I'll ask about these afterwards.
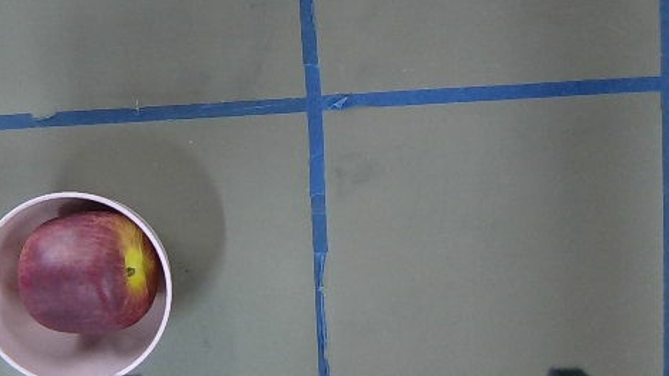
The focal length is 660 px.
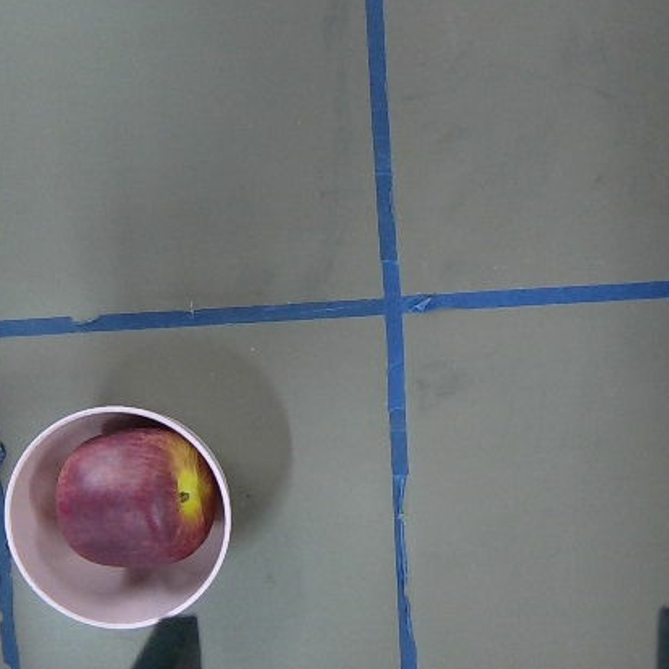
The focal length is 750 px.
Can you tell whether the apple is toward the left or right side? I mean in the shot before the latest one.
left
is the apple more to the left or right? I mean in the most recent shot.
left
